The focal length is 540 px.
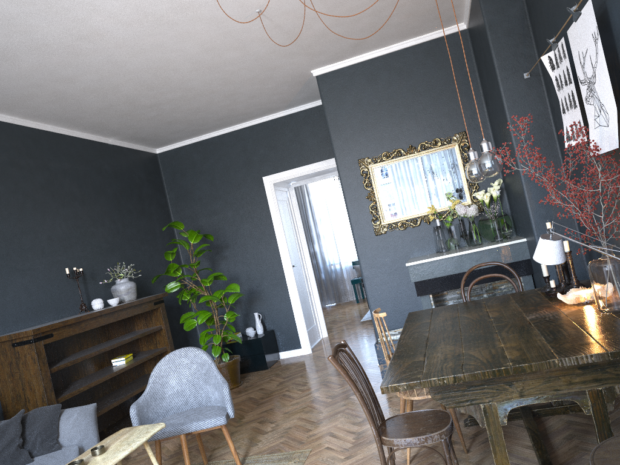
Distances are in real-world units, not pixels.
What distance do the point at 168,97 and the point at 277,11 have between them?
1724 mm

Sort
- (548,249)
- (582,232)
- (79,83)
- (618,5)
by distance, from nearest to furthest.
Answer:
(548,249) < (618,5) < (582,232) < (79,83)

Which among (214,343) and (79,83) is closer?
(79,83)

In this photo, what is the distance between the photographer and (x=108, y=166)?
5.98m

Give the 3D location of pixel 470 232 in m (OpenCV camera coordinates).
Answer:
(1.42, -0.07, 4.77)

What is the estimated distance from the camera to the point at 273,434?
3.99 meters

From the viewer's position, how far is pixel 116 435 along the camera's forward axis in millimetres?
2882

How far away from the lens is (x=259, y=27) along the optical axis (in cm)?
405

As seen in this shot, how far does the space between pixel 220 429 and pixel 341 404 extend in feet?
3.35

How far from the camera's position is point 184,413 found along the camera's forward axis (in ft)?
11.6

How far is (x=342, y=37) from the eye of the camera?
4.65m

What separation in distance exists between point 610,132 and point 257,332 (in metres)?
5.11

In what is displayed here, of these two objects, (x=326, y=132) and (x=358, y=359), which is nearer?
(x=358, y=359)

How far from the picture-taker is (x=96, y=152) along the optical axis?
5820 mm

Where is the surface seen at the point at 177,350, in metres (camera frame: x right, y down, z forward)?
(-0.92, 0.76, 3.72)

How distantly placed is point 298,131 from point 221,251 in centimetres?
182

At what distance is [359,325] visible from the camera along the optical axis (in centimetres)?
791

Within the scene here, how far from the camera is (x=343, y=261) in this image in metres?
11.2

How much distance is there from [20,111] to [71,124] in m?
0.66

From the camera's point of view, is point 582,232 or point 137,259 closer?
point 582,232

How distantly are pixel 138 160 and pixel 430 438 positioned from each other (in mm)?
5380

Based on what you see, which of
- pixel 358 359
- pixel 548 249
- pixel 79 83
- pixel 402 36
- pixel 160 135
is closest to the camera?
pixel 548 249

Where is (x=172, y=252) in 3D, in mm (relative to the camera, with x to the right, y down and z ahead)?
(-1517, 129, 5912)
